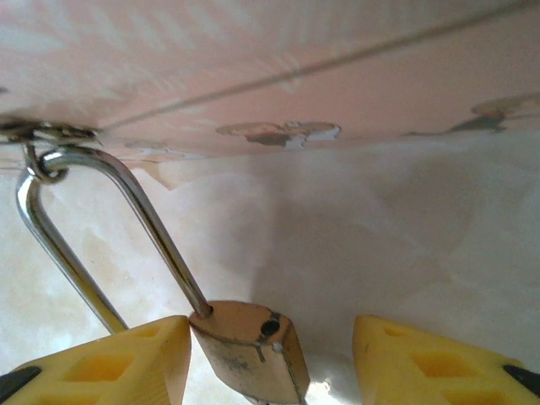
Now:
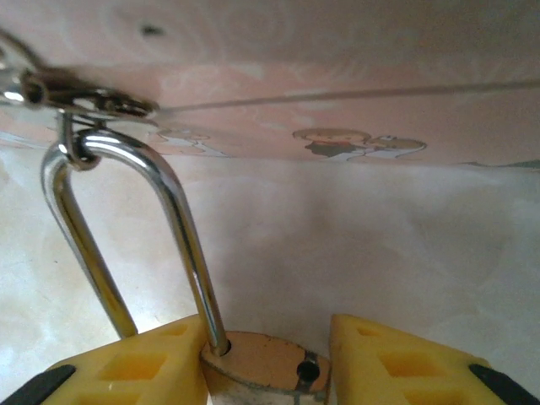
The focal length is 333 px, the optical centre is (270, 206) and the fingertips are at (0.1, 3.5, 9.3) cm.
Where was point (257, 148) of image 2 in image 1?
[217, 147]
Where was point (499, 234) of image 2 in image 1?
[466, 201]
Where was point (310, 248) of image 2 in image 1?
[288, 231]
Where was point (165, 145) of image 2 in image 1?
[147, 155]
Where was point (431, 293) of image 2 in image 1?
[404, 265]
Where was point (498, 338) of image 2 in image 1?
[475, 305]
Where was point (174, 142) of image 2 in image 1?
[148, 151]
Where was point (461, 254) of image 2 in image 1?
[430, 224]
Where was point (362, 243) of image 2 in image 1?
[333, 222]
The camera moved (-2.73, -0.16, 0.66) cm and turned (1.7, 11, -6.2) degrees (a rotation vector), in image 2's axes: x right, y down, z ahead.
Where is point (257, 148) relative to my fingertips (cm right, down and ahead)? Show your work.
In image 1: (217, 147)
Lens distortion: small
Corrected for the turn = (217, 147) rotated by (-1.7, -11, 6.2) degrees = (156, 145)
Disparity in x = 156 - 257 = -101 px
Pixels from centre = 156 - 270 = -114 px
Depth = (focal length · move right - pixels from centre · move ahead) / disparity = (333 · (-2.73) - (-114) · 0.66) / (-101) = (-909.09 - (-75.24)) / (-101) = -833.85 / (-101) = 8.3 cm
Right of the camera = (x - centre x) · depth / focal length = (257 - 270) · 8.3 / 333 = -0.3 cm
Down from the camera = (y - centre y) · depth / focal length = (148 - 206) · 8.3 / 333 = -1.4 cm
From the fingertips = (right, down, depth) - fingertips = (-0.3, -1.4, 8.3) - (0.1, 3.5, 9.3) = (-0.4, -4.9, -1.0) cm
Is that point where the fingertips would close? no
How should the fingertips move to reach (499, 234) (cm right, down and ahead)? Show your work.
In image 1: (466, 201)
Lens distortion: small
Corrected for the turn = (466, 201) rotated by (-1.7, -11, 6.2) degrees = (387, 227)
Disparity in x = 387 - 499 = -112 px
Pixels from centre = 387 - 270 = 117 px
Depth = (focal length · move right - pixels from centre · move ahead) / disparity = (333 · (-2.73) - 117 · 0.66) / (-112) = (-909.09 - 77.22) / (-112) = -986.31 / (-112) = 8.8 cm
Right of the camera = (x - centre x) · depth / focal length = (499 - 270) · 8.8 / 333 = 6.1 cm
Down from the camera = (y - centre y) · depth / focal length = (234 - 206) · 8.8 / 333 = 0.7 cm
From the fingertips = (right, down, depth) - fingertips = (6.1, 0.7, 8.8) - (0.1, 3.5, 9.3) = (6.0, -2.8, -0.5) cm
Is that point where the fingertips would close? no
